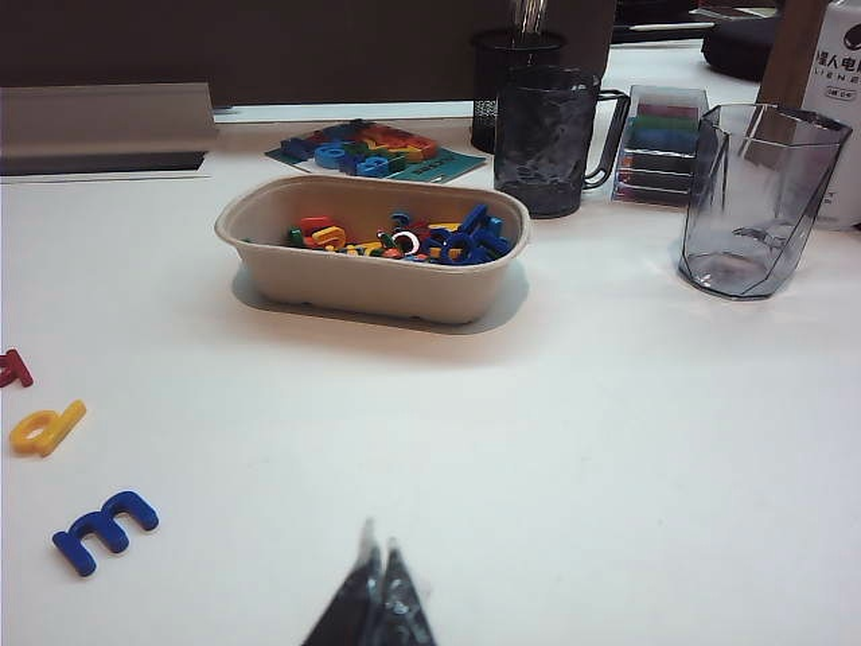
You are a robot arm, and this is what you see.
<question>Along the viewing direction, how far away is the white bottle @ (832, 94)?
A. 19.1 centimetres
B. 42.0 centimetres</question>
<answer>B.</answer>
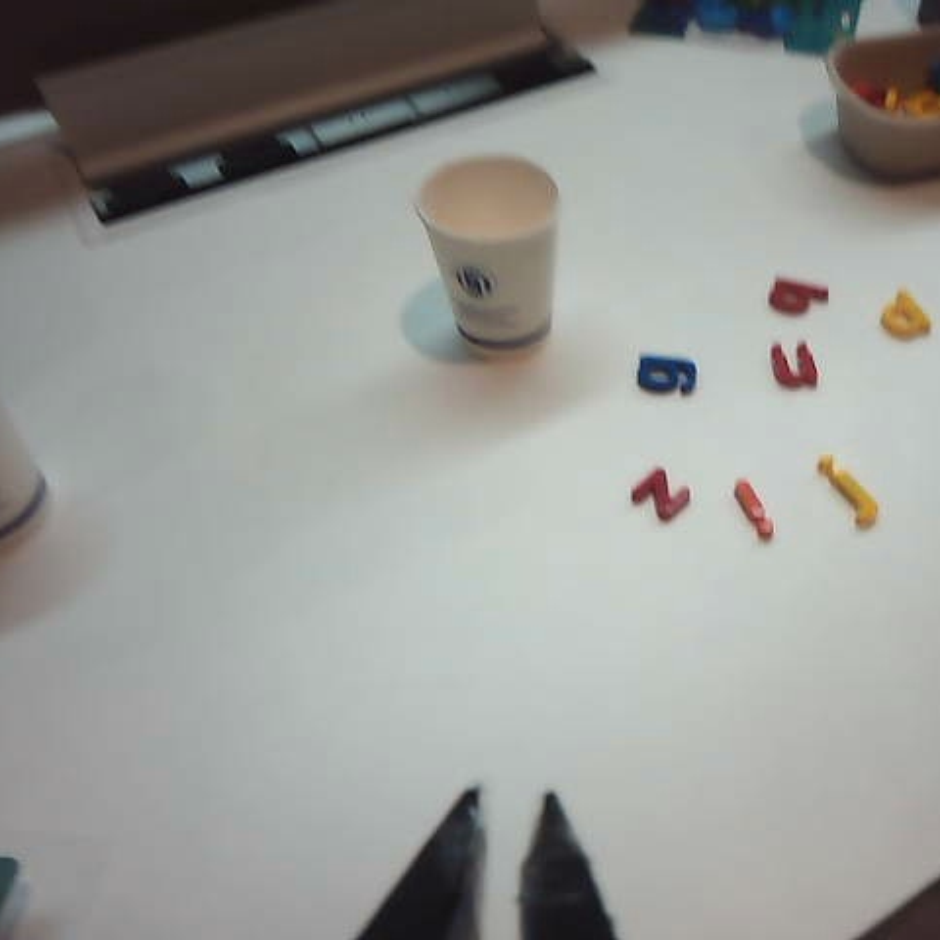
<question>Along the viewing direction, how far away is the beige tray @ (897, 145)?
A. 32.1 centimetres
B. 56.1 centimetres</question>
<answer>B.</answer>
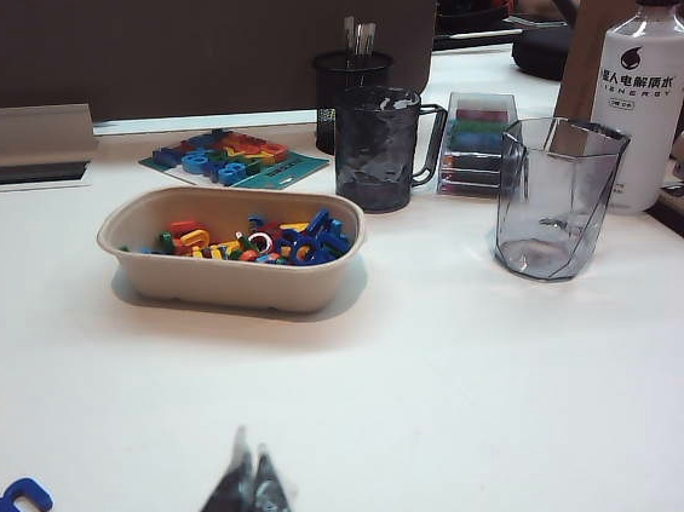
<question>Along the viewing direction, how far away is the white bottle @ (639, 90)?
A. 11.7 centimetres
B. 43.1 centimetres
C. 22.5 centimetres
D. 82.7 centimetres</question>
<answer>B.</answer>
